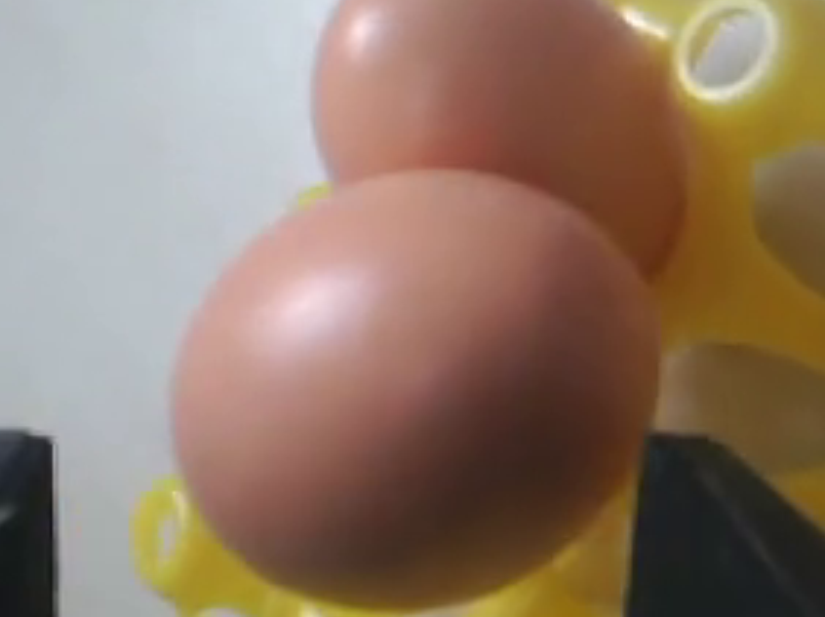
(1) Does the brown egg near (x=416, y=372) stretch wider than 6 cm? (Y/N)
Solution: N
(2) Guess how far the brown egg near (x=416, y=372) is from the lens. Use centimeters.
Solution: 12.4 cm
